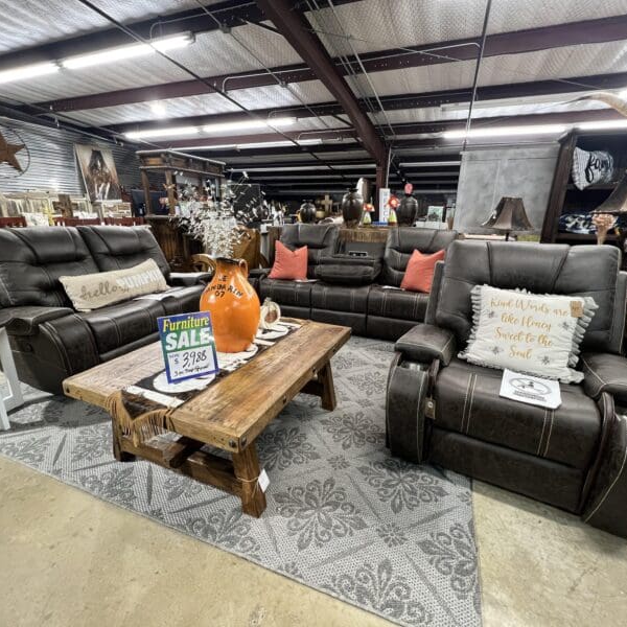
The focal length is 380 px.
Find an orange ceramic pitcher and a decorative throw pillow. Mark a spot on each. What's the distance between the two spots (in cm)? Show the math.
Orange ceramic pitcher: at (231, 305), depth: about 151.0 cm
Decorative throw pillow: at (528, 331), depth: about 154.8 cm
Offset across the image: about 121.1 cm
Depth offset = 154.8 - 151.0 = 3.8 cm
Total distance = sqrt(offset across the image^2 + depth offset^2) = sqrt(121.1^2 + 3.8^2) = 121.2 cm
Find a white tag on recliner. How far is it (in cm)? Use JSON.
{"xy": [530, 390], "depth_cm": 138.8}
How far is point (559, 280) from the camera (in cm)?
163.9
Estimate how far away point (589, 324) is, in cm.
157.3
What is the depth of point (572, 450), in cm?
128.1
